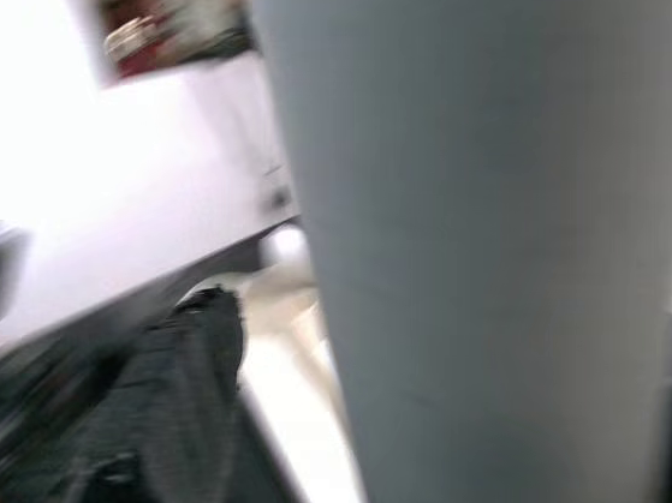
If I'm looking through this camera, how far away is the leg near (486,251), in m? A rough figure will do. Reply in plain English.
Roughly 0.05 metres from the viewpoint.

ok so the surface at (554,231) and the surface at (201,347), which one is further away from the camera in this shot
Reply in plain English.
It would be the surface at (201,347).

Give the depth of the surface at (156,429) relative to the camera. In m, please. A rough figure will do. Reply in plain English.
0.06 metres from the camera.

How far away does the surface at (612,29) sit from the point where this was shot, in m? A rough figure will do. Reply in plain English.
The camera is 0.05 metres from the surface at (612,29).

What distance is the surface at (604,66) from the camera at, in m? A rough figure will do. Reply in plain English.
It's roughly 0.05 metres from the lens.

Give me the depth of the surface at (321,91). In m, please. A rough figure will do. Reply in plain English.
Roughly 0.05 metres from the viewpoint.

